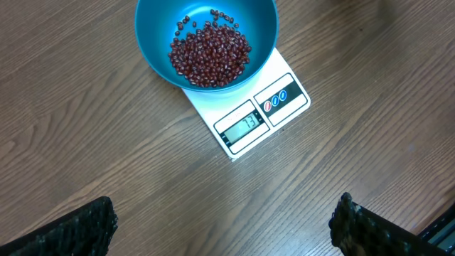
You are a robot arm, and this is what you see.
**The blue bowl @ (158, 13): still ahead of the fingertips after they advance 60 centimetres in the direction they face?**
nope

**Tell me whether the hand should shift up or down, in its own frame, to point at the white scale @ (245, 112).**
down

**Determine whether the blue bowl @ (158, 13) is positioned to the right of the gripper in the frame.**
nope

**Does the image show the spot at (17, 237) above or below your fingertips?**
below

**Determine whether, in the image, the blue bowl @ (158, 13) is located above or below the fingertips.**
above

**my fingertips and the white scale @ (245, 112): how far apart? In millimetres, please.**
about 257 millimetres

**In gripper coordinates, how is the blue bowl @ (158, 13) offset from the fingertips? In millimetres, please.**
left: 92 millimetres, up: 76 millimetres, forward: 268 millimetres

